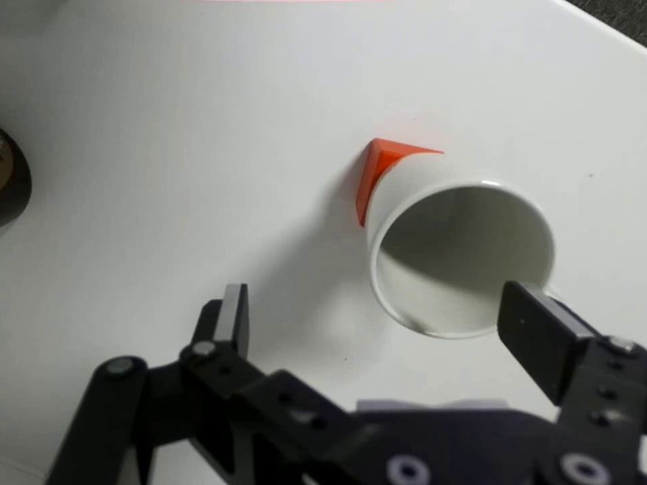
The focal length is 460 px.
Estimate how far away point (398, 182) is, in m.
0.208
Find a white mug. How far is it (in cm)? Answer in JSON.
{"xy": [459, 231], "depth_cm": 27.6}
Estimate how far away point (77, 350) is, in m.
0.411
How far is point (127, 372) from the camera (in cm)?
10.5
